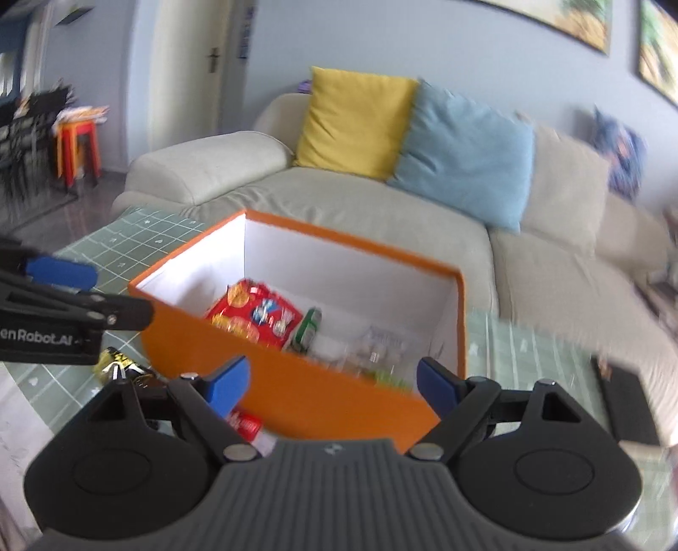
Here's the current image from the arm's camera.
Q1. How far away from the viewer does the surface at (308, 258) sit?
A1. 41.0 cm

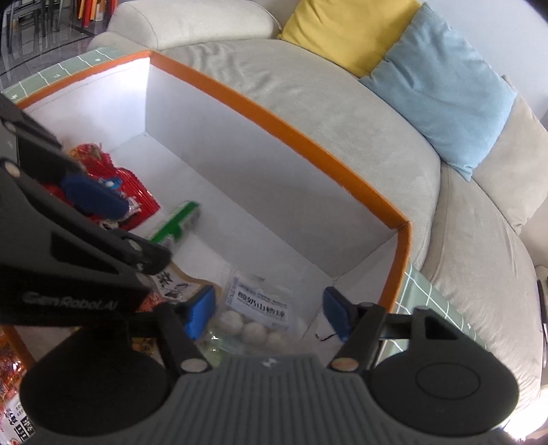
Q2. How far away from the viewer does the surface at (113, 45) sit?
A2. 43.8 cm

